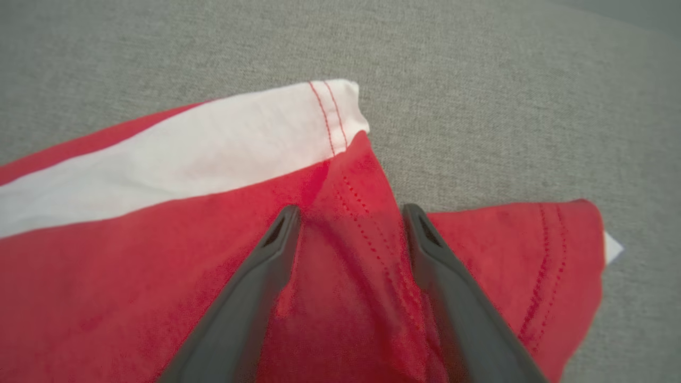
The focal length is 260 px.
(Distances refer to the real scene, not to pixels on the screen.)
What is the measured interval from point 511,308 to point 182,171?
135 millimetres

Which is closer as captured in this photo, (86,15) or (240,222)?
(240,222)

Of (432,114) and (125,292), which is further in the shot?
(432,114)

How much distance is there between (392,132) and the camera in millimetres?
120

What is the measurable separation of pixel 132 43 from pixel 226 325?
0.15 metres

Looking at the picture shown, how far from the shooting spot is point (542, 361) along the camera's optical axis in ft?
0.29

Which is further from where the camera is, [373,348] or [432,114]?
[432,114]

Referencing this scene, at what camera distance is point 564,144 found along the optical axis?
0.410 ft

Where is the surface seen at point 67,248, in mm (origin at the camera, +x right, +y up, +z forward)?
(-105, -22, 96)

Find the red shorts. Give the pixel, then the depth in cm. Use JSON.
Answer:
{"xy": [160, 266], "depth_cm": 9.6}

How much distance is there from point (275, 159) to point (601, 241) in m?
0.13

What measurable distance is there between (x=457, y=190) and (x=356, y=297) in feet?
0.21

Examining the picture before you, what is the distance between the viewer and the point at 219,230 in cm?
10.1

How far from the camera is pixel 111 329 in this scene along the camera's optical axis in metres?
0.09

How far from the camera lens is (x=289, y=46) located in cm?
13.2

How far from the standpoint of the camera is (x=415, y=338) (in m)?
0.09

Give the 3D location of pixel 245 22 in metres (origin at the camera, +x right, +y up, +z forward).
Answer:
(-0.050, 0.088, 0.135)

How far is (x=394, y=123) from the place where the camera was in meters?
0.12
